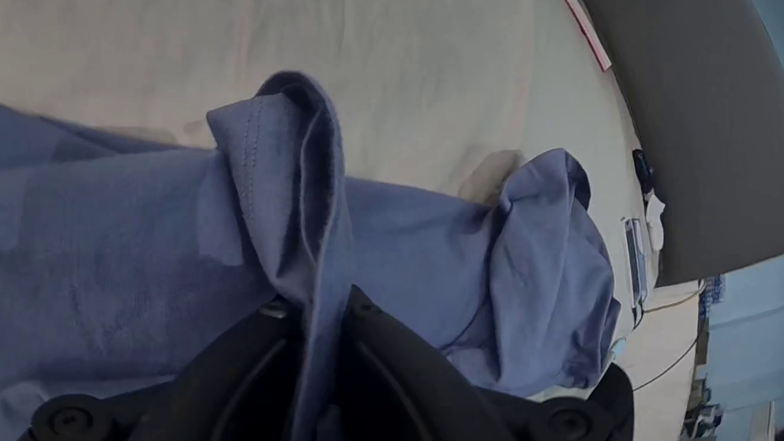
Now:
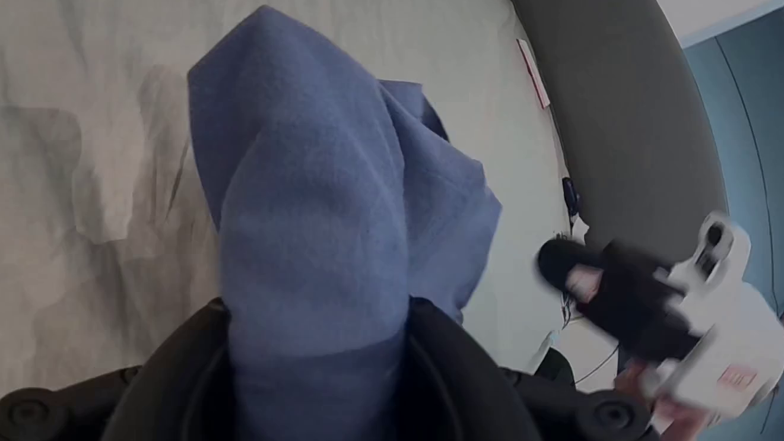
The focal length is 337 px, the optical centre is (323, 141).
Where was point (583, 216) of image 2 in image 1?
[658, 193]
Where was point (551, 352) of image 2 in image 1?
[611, 366]
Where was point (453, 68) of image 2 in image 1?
[468, 42]
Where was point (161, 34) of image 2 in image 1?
[34, 91]
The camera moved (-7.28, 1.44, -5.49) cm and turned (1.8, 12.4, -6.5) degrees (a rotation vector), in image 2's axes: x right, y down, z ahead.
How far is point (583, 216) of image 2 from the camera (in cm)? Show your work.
In image 1: (658, 193)
Lens distortion: too large to triangulate
Depth ≈ 78.4 cm
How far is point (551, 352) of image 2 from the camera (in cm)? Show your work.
In image 1: (611, 366)
Lens distortion: too large to triangulate
Depth ≈ 37.8 cm
